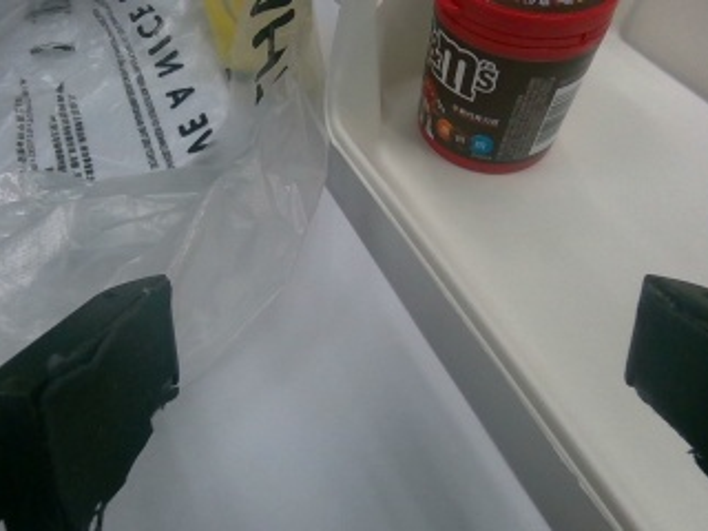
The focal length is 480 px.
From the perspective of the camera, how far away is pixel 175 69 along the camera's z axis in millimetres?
247

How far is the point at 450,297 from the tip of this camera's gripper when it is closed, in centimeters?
4.7

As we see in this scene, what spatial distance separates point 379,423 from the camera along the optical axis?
0.16 m

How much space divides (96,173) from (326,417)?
0.15 metres

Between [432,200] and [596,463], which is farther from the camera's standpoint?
[432,200]

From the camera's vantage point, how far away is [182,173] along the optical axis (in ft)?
0.67

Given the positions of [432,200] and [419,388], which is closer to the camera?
[419,388]

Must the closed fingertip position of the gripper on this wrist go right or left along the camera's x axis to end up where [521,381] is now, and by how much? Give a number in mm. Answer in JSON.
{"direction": "right", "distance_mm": 38}

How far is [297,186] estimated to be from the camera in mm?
155

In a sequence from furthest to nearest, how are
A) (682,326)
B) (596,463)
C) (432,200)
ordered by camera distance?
(432,200)
(596,463)
(682,326)

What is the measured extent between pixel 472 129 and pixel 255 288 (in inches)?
4.37

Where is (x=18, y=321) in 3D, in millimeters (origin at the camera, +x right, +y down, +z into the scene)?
(-100, 17, 144)

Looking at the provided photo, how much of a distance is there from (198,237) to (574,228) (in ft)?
0.49

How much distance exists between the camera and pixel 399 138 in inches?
8.78

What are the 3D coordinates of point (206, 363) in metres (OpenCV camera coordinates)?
(-0.048, 0.032, 0.156)

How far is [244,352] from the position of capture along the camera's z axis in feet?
0.55

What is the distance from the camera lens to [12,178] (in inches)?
6.75

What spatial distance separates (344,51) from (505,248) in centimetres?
9.8

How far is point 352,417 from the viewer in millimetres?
158

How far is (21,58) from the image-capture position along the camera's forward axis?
0.24 metres

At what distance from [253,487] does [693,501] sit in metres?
0.14

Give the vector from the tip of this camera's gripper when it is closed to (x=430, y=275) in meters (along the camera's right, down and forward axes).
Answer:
(0.015, -0.003, 0.048)

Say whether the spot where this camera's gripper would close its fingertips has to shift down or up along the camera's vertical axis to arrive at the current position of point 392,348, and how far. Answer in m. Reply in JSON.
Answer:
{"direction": "down", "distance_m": 0.023}

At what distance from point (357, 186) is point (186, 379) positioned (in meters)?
0.09

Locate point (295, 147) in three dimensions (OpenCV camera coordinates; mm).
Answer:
(-19, -38, 156)

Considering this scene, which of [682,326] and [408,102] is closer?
[682,326]

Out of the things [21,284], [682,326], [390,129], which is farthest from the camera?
[390,129]
